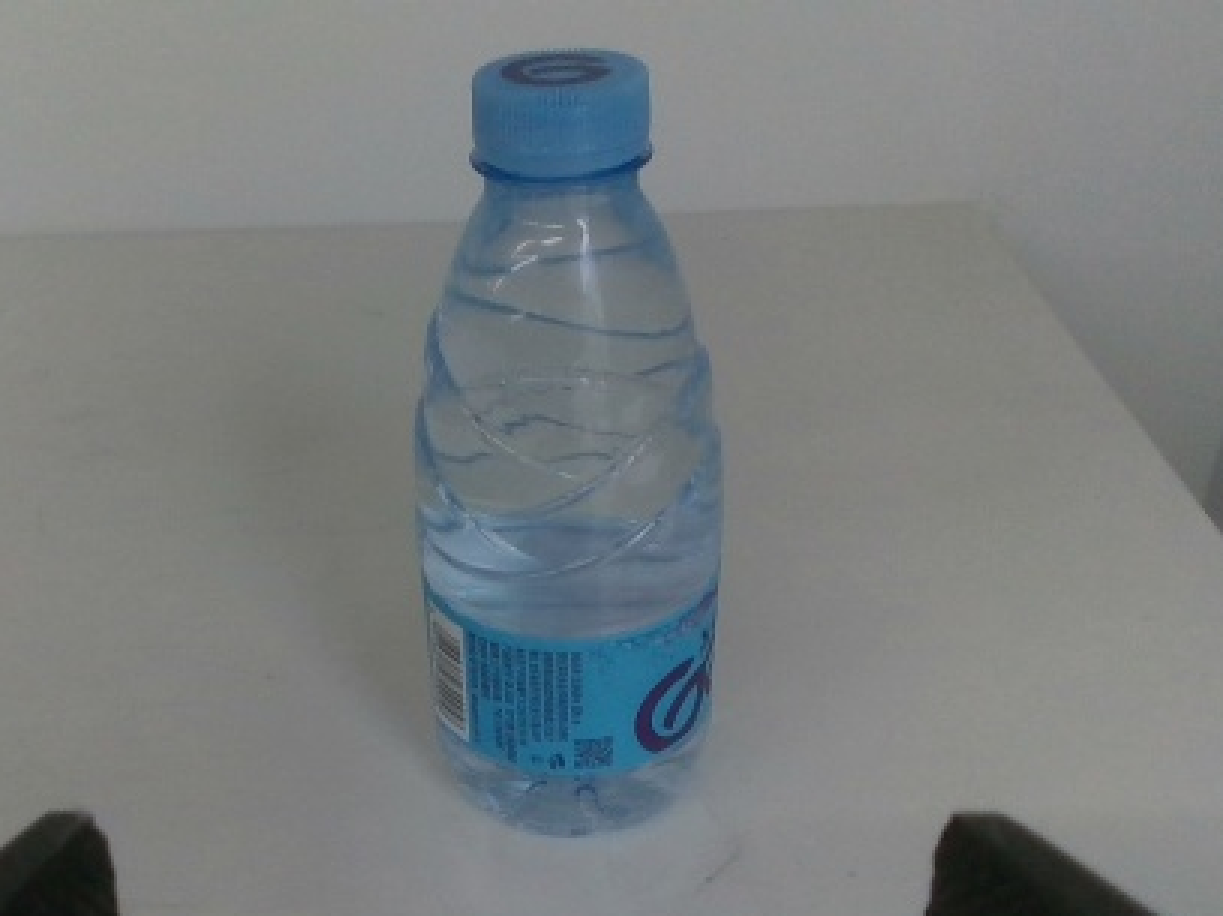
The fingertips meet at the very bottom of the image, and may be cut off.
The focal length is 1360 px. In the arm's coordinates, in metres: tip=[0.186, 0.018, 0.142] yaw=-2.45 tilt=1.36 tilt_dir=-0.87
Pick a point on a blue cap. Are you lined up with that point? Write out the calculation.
Blue cap: pixel (563, 121)
Spot straight below the gripper: below the picture
Offset right in the picture ≈ 0.013 m
Offset up in the picture ≈ 0.144 m
Picture right, in the arm's axes = (cos(yaw), sin(yaw)) = (cos(-2.45), sin(-2.45)) = (-0.770, -0.638)
Picture up, in the arm's axes = (-sin(yaw), cos(yaw)) = (0.638, -0.770)
Move = offset right · picture right + offset up · picture up = 0.013 · (-0.770, -0.638) + 0.144 · (0.638, -0.770) = (0.082, -0.119) m
Target = tip + move = (0.186, 0.018) + (0.082, -0.119) = (0.268, -0.101) m
Distance to move = √(0.082² + (-0.119)²) = 0.145 m
Lined up (within 0.02 m)? 0.145 ≥ 0.02, so no
